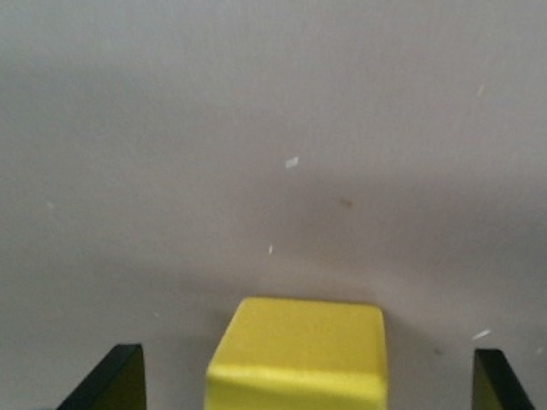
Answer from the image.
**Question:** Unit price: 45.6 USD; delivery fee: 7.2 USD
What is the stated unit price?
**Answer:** The unit price is 45.6 USD.

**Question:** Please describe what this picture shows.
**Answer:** The picture shows a yellow block on a plain greyish surface with a few small specks, with two dark gripper fingers visible at the lower edge.

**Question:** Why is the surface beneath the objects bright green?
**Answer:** It is not green; it is greyish.

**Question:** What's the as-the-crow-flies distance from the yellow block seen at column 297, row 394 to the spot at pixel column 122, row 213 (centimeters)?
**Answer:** 8.9

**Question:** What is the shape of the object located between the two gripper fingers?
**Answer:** Block-like, with rounded edges

